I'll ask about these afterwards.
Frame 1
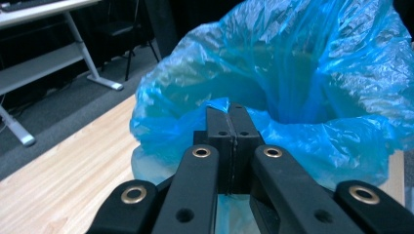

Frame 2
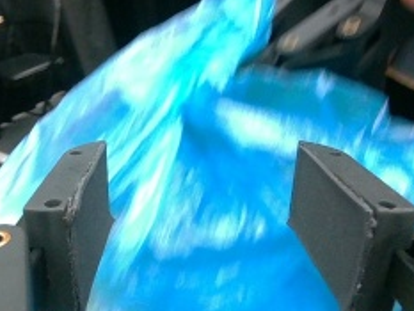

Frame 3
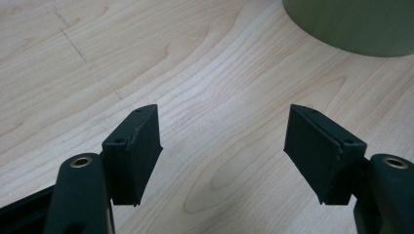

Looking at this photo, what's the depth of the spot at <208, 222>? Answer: Roughly 0.13 meters.
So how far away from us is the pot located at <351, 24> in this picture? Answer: Roughly 0.18 meters.
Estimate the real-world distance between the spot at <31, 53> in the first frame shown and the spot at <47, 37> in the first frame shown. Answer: Roughly 0.19 meters.
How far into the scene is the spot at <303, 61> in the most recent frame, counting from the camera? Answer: Roughly 0.20 meters.
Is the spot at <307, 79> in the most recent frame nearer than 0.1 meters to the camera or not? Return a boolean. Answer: False
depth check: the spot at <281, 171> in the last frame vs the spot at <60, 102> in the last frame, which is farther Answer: The spot at <60, 102> in the last frame.
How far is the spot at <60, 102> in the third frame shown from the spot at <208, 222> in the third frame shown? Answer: Roughly 0.15 meters.
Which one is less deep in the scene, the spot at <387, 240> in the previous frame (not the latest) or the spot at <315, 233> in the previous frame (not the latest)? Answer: The spot at <387, 240> in the previous frame (not the latest).
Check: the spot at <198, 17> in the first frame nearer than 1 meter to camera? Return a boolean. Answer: False
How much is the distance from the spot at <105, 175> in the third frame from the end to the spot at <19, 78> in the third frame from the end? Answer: Roughly 1.79 meters.
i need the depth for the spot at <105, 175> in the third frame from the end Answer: Roughly 0.38 meters.
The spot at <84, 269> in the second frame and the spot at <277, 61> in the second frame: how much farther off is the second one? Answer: Roughly 0.08 meters.
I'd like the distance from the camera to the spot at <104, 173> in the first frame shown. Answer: Roughly 0.39 meters.
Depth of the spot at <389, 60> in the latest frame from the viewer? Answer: Roughly 0.20 meters.
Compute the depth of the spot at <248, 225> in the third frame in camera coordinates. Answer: Roughly 0.13 meters.
